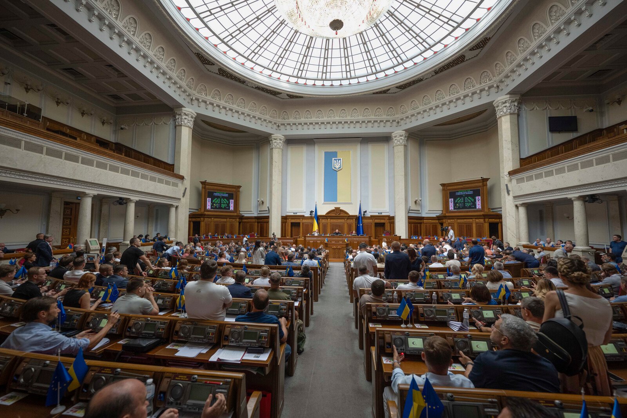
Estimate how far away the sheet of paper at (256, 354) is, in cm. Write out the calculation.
Opposite edges: (244, 354), (269, 354)
Actual size ≈ 23.2 cm
Size in pixels = 269 - 244 = 25 px
Focal length ≈ 280 px
Depth = focal length * actual size / size in pixels = 280 * 23.2 / 25 = 259.8 cm
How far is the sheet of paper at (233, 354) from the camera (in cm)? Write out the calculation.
Opposite edges: (219, 353), (243, 355)
Actual size ≈ 22.9 cm
Size in pixels = sqrt((243 - 219)^2 + (355 - 353)^2) = 24 px
Depth = focal length * actual size / size in pixels = 280 * 22.9 / 24 = 267.2 cm
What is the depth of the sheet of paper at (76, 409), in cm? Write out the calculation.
Opposite edges: (61, 413), (84, 413)
Actual size ≈ 14.5 cm
Size in pixels = 84 - 61 = 23 px
Depth = focal length * actual size / size in pixels = 280 * 14.5 / 23 = 176.5 cm
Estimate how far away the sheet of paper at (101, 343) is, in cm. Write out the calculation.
Opposite edges: (91, 350), (108, 338)
Actual size ≈ 21.0 cm
Size in pixels = sqrt((108 - 91)^2 + (350 - 338)^2) = 21 px
Depth = focal length * actual size / size in pixels = 280 * 21.0 / 21 = 280.0 cm
